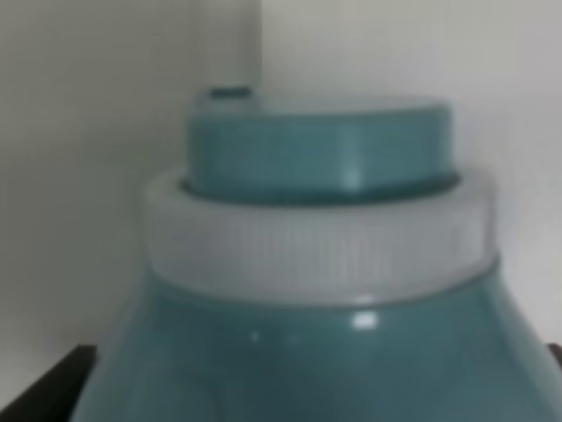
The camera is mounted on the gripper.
Seen from the camera, the spot at (523, 16) lies at a depth of 0.143 m.
From the lens, the spot at (182, 10) is about 0.142 m away.
The distance from the spot at (182, 10) to the spot at (323, 34) is 0.029 m.
The spot at (212, 89) appears at a camera distance of 0.145 m.
The spot at (385, 7) is at a depth of 0.142 m.
The spot at (212, 89) and the spot at (385, 7) are 0.040 m apart.
The picture puts the spot at (466, 71) at a depth of 0.145 m.
The camera depth at the spot at (7, 98) is 0.146 m.
